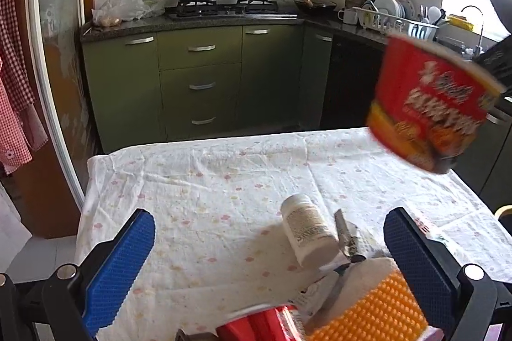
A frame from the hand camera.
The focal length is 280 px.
- If this image were displayed mirrored, would the instant noodle cup show up on the left or right half?
A. right
B. left
- B
- If a box is put right beside the white bottle at 309,228 on its right-hand side in the picture, is it horizontally closer to the instant noodle cup than the white bottle at 309,228 is?
A. no
B. yes
- B
- If the image is revealed gradually from the bottom up, which of the instant noodle cup or the white bottle at 309,228 appears first?
A. the white bottle
B. the instant noodle cup
- A
